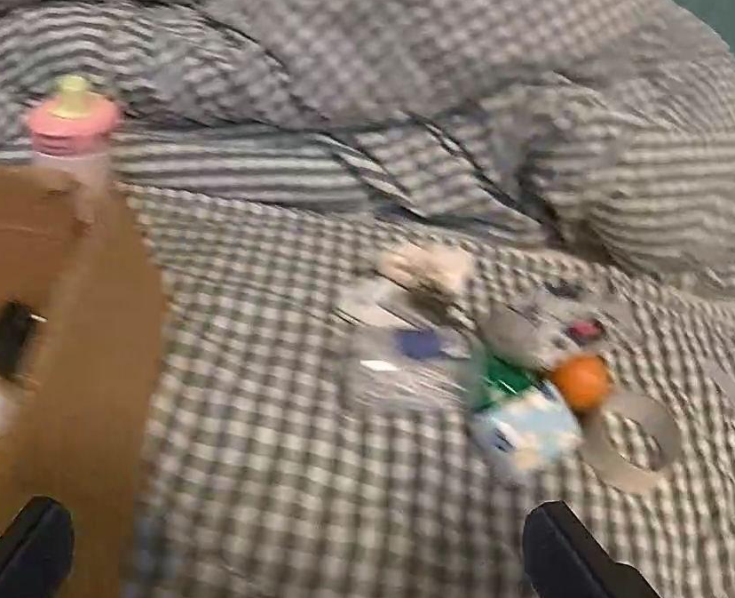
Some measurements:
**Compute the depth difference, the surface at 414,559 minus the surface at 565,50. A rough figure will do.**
-8 inches

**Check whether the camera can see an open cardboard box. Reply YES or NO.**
YES

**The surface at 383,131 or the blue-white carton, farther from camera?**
the surface at 383,131

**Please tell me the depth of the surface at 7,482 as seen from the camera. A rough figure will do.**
6 inches

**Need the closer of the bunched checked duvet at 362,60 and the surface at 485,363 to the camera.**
the surface at 485,363

